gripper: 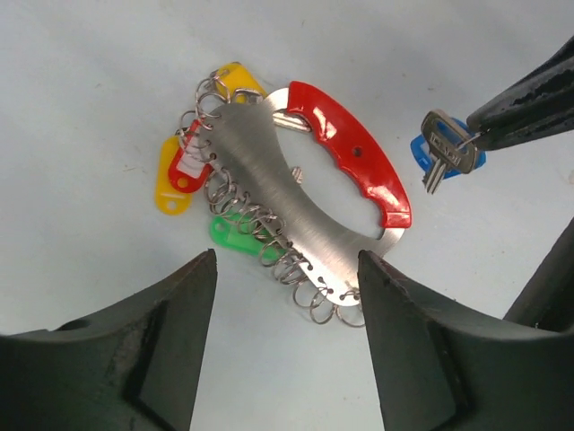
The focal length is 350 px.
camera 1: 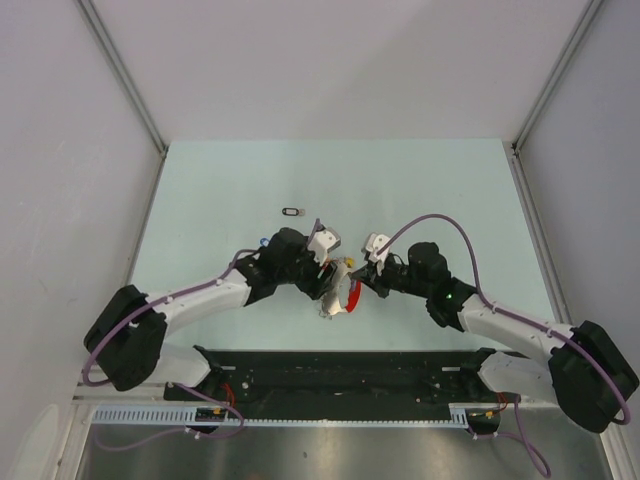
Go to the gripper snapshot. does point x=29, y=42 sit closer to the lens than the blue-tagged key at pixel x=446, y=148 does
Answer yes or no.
No.
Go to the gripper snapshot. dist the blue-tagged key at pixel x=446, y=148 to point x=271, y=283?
I'd say 13.9 centimeters.
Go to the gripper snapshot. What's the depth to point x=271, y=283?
22.4 centimeters, roughly.
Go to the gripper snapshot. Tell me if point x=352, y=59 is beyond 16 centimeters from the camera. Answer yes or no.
Yes.
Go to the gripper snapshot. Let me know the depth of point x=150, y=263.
21.7 centimeters or so.
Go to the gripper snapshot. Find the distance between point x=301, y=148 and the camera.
It's 22.7 centimeters away.
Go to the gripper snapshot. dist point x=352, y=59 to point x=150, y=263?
Just about 18.4 centimeters.
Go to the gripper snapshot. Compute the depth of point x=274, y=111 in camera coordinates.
Depth: 22.0 centimeters.
